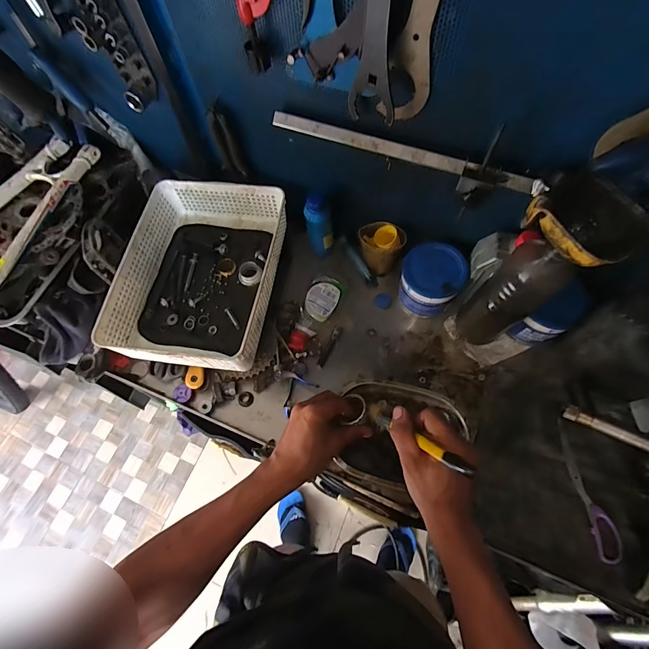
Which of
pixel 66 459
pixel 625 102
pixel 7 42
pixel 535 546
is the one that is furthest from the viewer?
pixel 66 459

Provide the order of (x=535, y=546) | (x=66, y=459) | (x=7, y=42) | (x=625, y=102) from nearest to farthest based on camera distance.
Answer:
(x=625, y=102)
(x=535, y=546)
(x=7, y=42)
(x=66, y=459)

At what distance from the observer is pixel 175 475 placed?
137.1 centimetres

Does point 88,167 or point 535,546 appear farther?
point 88,167

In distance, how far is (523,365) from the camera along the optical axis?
59.7 centimetres

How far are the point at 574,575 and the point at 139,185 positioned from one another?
0.98m

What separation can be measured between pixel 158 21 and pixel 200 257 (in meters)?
0.34

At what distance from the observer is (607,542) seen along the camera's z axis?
0.49 meters

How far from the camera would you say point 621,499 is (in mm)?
515

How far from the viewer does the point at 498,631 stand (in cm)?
31.8

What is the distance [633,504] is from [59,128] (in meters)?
1.10

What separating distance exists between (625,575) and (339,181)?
710mm

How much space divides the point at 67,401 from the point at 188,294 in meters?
1.27

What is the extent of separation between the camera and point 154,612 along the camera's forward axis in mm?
344

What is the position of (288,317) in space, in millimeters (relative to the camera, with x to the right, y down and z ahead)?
(-67, -14, 667)

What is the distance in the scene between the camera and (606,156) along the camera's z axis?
1.222 ft

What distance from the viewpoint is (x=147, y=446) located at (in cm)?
141.4

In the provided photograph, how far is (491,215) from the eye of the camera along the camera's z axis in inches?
21.32

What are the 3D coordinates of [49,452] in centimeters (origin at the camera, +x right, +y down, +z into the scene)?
(-109.8, 51.2, 142.1)

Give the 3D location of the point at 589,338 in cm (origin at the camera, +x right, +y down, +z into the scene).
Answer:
(38.6, 2.1, 51.9)

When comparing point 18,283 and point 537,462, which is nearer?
point 537,462

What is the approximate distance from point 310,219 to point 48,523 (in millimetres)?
1535

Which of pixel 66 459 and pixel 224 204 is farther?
pixel 66 459
